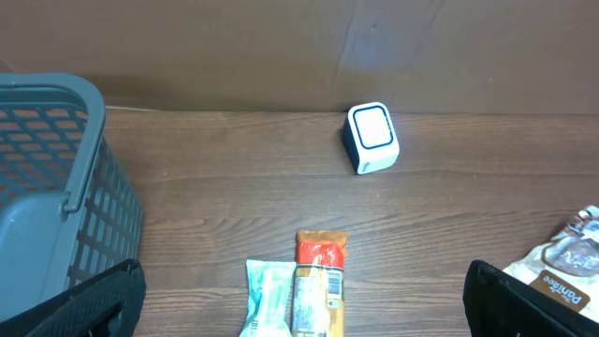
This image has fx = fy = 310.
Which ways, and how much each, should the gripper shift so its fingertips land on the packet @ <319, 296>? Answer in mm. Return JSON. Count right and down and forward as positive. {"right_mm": 29, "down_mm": 337, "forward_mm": 287}
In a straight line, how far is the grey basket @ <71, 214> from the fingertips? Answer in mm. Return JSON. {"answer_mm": 304}
